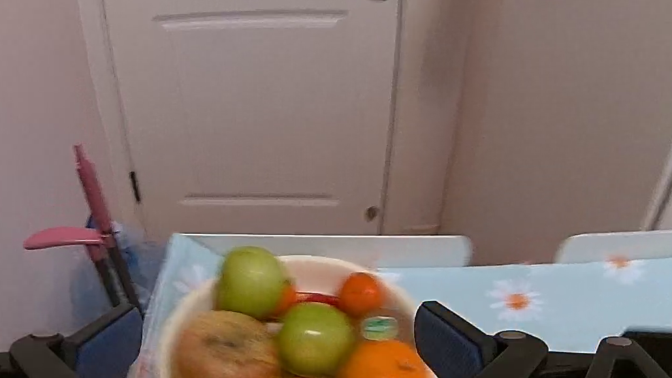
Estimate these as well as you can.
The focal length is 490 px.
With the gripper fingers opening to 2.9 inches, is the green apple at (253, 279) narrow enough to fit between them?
yes
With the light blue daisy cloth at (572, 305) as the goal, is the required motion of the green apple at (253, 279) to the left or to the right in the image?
right
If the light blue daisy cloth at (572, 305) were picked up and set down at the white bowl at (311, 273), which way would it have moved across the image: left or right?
left
